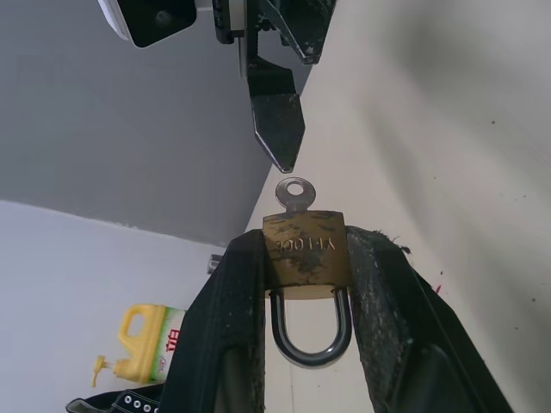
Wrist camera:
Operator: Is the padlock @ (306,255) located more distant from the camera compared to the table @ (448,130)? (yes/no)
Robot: no
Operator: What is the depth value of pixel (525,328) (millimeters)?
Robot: 131 mm
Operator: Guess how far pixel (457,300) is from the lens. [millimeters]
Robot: 164 mm
